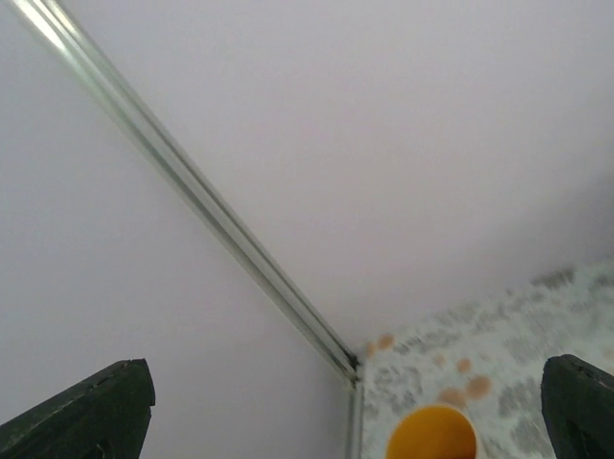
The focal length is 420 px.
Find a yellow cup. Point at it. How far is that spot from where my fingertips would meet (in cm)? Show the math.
Where the fingertips would meet: at (344, 380), depth ≈ 9.5 cm
Yellow cup: at (433, 438), depth ≈ 39.3 cm
Forward = object depth - fingertip depth = 39.3 - 9.5 = 29.8 cm
Right of the fingertips ≈ 9.0 cm
Down from the fingertips ≈ 16.4 cm
Straight-line distance = √(forward² + right² + down²) = √(29.8² + 9.0² + 16.4²) = 35.2 cm
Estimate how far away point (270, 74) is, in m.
0.456
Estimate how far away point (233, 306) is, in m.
0.518
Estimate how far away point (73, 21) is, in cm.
44.4
